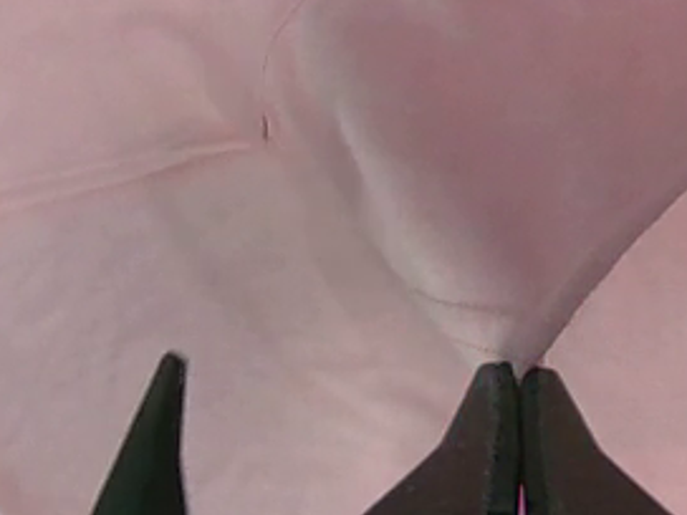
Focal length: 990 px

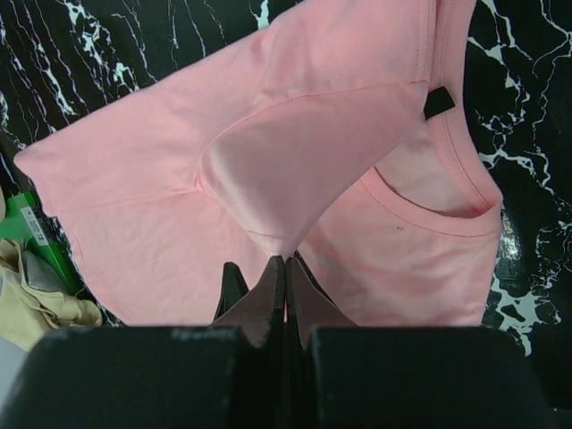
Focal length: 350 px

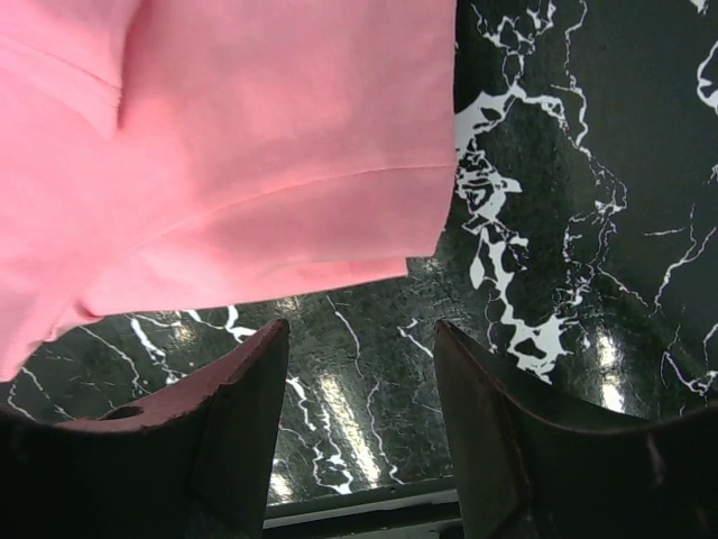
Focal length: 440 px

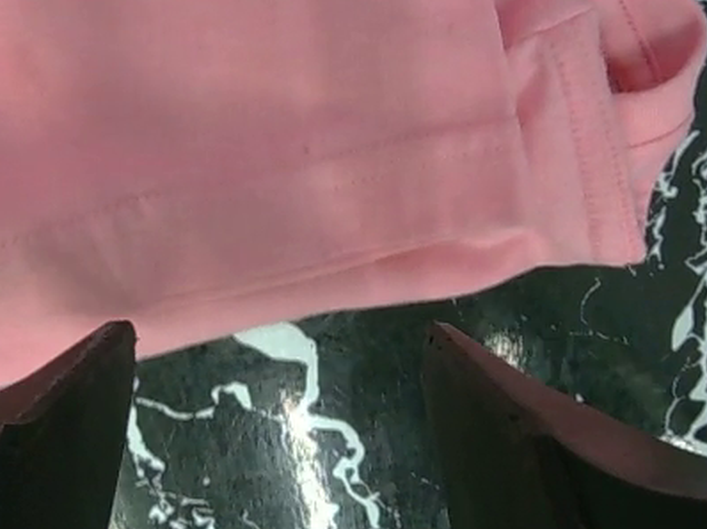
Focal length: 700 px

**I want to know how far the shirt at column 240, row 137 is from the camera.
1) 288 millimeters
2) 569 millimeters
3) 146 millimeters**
3) 146 millimeters

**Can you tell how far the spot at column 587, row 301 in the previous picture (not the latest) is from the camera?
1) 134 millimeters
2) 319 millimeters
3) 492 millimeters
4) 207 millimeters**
4) 207 millimeters

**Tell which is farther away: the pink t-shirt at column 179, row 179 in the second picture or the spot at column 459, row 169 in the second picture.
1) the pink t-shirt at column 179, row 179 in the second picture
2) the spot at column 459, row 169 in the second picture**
1) the pink t-shirt at column 179, row 179 in the second picture

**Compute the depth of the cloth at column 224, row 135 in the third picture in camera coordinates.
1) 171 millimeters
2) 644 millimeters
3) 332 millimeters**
1) 171 millimeters

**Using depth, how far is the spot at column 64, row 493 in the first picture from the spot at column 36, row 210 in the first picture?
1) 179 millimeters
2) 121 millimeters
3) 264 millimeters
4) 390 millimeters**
1) 179 millimeters

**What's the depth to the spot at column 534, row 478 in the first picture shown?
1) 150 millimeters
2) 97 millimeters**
2) 97 millimeters

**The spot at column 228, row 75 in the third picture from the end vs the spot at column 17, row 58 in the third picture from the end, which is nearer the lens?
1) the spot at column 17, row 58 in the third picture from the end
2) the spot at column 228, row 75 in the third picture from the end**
2) the spot at column 228, row 75 in the third picture from the end

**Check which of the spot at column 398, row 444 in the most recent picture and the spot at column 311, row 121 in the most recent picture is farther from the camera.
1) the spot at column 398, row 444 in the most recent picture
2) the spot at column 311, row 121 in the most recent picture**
1) the spot at column 398, row 444 in the most recent picture

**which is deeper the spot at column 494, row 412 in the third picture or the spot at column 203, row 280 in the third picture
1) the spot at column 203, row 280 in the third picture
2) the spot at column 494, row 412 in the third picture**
1) the spot at column 203, row 280 in the third picture

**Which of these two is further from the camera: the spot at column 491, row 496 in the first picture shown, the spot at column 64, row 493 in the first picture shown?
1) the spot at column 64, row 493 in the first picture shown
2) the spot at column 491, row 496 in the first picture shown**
1) the spot at column 64, row 493 in the first picture shown

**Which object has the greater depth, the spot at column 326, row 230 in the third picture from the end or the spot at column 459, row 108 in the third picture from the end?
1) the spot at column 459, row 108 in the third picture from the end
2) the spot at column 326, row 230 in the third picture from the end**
2) the spot at column 326, row 230 in the third picture from the end

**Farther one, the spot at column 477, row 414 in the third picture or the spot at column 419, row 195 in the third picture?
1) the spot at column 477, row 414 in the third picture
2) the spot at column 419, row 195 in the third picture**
2) the spot at column 419, row 195 in the third picture

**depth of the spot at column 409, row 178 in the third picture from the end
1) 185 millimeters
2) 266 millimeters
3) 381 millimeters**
2) 266 millimeters

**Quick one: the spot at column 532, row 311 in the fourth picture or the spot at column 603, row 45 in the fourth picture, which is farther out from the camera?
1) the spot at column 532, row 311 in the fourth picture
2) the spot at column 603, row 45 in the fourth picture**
1) the spot at column 532, row 311 in the fourth picture

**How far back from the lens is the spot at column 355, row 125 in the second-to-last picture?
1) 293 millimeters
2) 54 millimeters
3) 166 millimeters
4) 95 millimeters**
3) 166 millimeters

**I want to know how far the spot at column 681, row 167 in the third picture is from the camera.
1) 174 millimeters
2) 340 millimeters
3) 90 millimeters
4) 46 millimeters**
1) 174 millimeters

